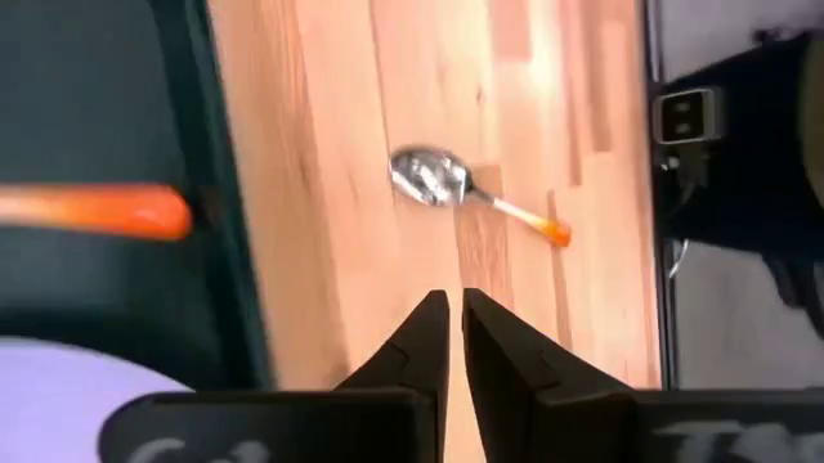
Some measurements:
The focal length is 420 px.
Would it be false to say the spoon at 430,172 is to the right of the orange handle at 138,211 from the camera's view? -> No.
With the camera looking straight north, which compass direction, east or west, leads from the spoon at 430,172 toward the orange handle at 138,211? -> West.
